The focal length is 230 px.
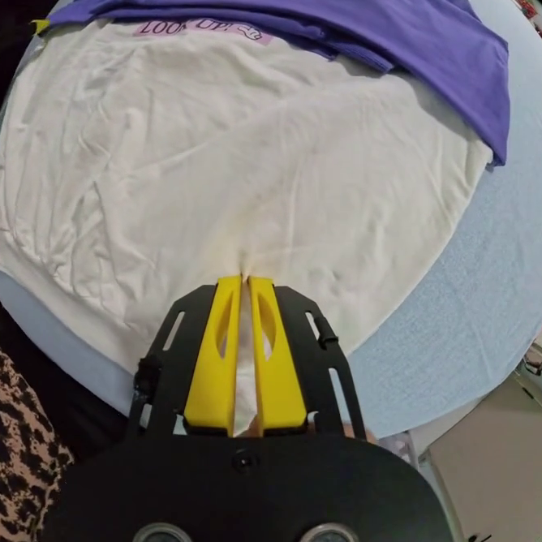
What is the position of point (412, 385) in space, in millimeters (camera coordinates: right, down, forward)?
(176, 133, 224)

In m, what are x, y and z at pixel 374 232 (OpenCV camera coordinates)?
(0.089, -0.034, 0.186)

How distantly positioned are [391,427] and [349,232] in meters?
0.268

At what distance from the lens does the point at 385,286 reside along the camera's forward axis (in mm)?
194

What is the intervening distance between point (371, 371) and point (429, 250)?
0.449 feet

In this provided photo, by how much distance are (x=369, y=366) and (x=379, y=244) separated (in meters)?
0.127

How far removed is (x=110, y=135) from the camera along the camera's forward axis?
16.2 centimetres

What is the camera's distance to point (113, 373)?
233 mm

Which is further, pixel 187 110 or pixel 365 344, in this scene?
pixel 365 344

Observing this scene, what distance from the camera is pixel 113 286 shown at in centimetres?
19.6

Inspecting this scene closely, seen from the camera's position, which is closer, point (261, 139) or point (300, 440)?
point (300, 440)

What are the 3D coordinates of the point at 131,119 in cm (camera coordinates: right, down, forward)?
(-12.7, -14.9, 16.2)

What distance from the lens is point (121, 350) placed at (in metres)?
0.218

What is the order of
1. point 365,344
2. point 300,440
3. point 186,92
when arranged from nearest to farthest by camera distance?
point 300,440 → point 186,92 → point 365,344

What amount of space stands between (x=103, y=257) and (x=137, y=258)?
42 millimetres

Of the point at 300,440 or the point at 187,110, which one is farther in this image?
the point at 187,110

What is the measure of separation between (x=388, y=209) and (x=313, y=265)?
0.082 m

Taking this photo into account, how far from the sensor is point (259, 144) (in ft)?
0.557

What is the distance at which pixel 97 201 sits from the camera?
0.570ft

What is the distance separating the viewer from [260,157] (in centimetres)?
17.3

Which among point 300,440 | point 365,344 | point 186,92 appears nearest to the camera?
point 300,440

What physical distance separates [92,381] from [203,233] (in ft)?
0.955

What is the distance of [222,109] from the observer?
167 mm
